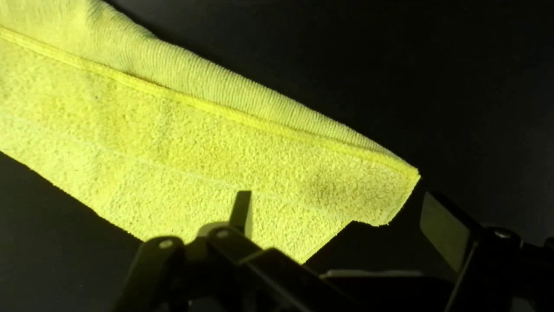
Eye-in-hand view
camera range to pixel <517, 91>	17 centimeters
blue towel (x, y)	not in this picture
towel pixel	<173, 138>
